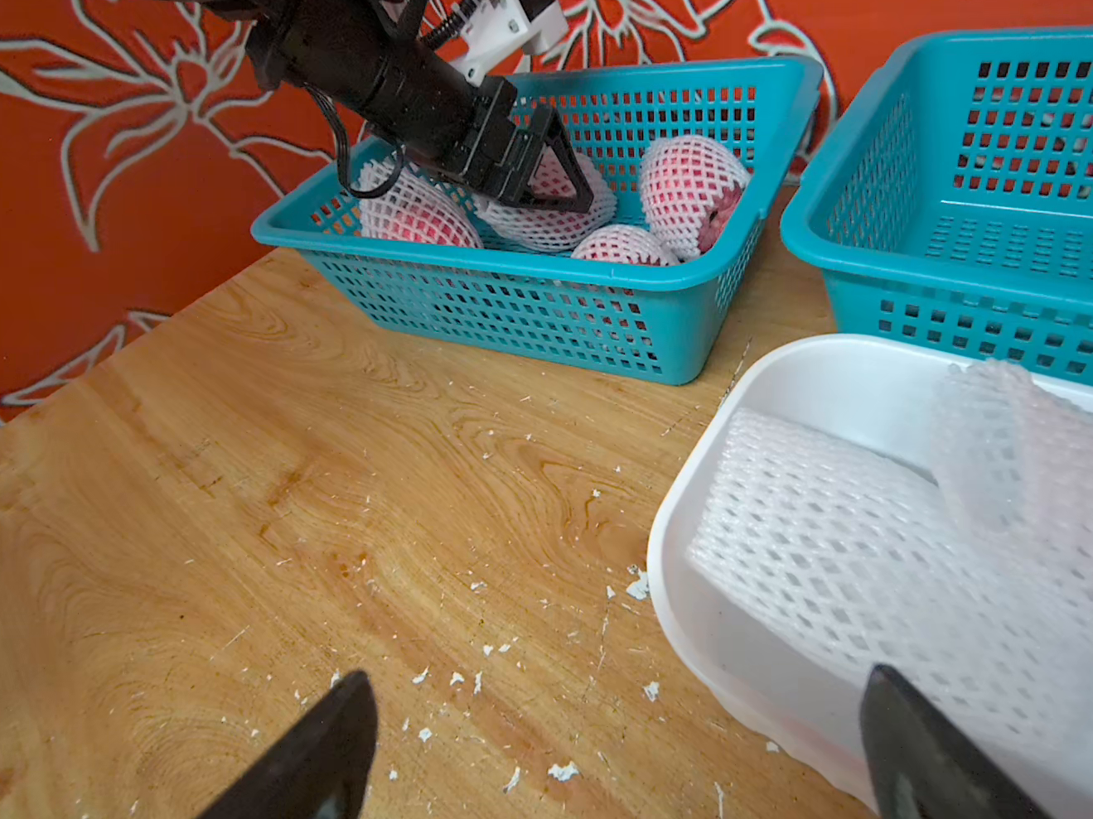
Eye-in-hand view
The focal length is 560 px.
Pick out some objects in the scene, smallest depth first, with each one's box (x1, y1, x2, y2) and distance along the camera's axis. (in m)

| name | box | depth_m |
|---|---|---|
| teal plastic basket | [253, 57, 820, 384] | 0.296 |
| white foam net | [572, 224, 679, 267] | 0.329 |
| white foam net | [639, 135, 750, 261] | 0.387 |
| white foam net | [355, 157, 482, 248] | 0.418 |
| white foam net | [476, 149, 617, 253] | 0.439 |

